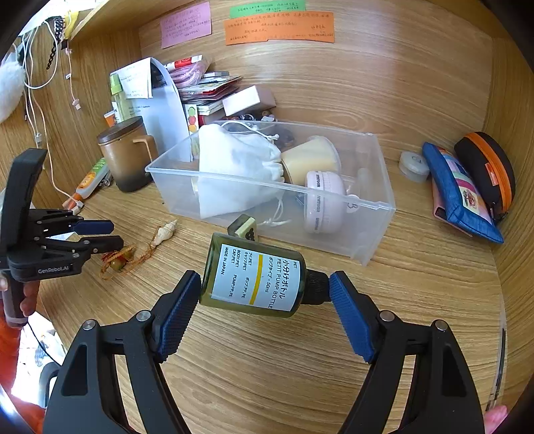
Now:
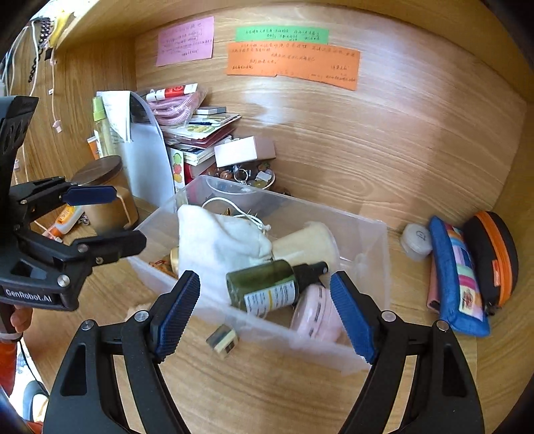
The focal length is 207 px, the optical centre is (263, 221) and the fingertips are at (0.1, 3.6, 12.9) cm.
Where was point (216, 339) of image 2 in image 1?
[237, 226]
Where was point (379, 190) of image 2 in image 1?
[370, 123]
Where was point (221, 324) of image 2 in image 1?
[240, 215]
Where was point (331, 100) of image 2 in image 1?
[315, 53]
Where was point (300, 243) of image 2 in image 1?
[305, 150]
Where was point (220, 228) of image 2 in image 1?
[235, 139]
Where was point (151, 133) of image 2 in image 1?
[167, 92]
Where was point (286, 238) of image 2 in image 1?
[292, 149]
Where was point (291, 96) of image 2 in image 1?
[282, 55]
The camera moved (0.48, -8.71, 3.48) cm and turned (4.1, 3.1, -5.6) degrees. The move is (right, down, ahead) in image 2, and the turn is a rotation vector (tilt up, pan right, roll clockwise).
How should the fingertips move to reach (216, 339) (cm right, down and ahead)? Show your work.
Match in image 1: (237, 226)
Lens distortion: too large to triangulate
Depth by eye: about 15.5 cm
Right of the camera: about -4.1 cm
Down from the camera: about 10.2 cm
Offset = (right, down, depth) - fingertips = (-4.1, 10.2, 15.5) - (0.1, 3.6, 12.9) = (-4.2, 6.6, 2.6) cm
Would the fingertips close on that exact spot? no
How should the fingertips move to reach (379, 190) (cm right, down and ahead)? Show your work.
Match in image 1: (370, 123)
Lens distortion: too large to triangulate
Depth by eye: about 29.7 cm
Right of the camera: about 19.0 cm
Down from the camera: about -5.1 cm
Offset = (right, down, depth) - fingertips = (19.0, -5.1, 29.7) - (0.1, 3.6, 12.9) = (18.9, -8.7, 16.8) cm
Would the fingertips close on that exact spot? no
